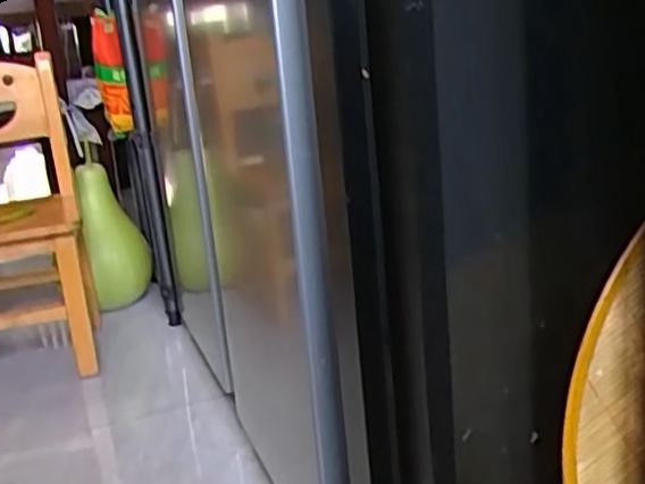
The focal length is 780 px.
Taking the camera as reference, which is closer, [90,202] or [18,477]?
[18,477]

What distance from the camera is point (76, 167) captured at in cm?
149.1

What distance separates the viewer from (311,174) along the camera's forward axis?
607 millimetres

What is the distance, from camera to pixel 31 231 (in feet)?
4.078

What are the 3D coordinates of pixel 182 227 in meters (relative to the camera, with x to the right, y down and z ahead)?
(-0.286, -0.029, 1.576)

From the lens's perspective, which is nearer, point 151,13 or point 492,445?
point 492,445

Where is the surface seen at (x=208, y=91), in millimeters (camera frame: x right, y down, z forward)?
(-222, -293, 1503)

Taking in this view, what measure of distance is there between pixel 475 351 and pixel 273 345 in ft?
3.179

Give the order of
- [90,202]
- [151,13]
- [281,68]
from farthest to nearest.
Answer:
[90,202]
[151,13]
[281,68]

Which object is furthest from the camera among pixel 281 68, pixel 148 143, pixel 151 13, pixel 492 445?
pixel 148 143

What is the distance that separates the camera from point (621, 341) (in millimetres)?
551

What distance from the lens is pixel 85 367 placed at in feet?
4.432

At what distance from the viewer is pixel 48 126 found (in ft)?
4.661

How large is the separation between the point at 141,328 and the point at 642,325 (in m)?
1.206

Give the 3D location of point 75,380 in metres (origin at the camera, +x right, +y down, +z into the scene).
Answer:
(-0.435, 0.243, 1.353)

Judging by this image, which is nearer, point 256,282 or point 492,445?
point 492,445

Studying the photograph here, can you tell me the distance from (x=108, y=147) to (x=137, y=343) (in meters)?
0.491

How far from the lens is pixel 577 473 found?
0.565 meters

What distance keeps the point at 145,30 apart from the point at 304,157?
2.623 feet

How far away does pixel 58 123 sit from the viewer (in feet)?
4.720

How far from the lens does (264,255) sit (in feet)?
4.999

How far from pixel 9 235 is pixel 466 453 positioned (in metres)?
0.849

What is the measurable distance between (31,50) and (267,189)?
0.492 metres
